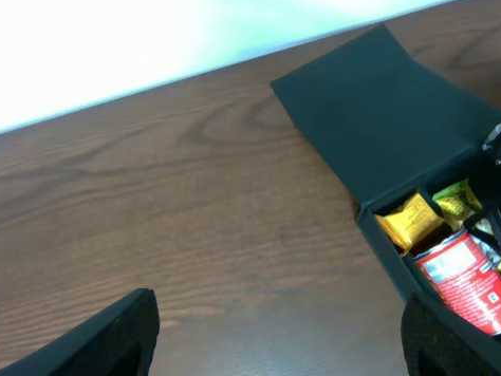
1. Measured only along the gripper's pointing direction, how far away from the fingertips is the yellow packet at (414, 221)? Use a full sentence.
Counting only the direction the gripper points, the yellow packet at (414, 221) is ahead of the jaw tips by 283mm.
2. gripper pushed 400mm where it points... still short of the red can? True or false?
False
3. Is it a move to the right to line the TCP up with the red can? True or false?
True
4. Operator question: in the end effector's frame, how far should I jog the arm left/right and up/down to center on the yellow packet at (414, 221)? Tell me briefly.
Go 166mm right and 148mm down.
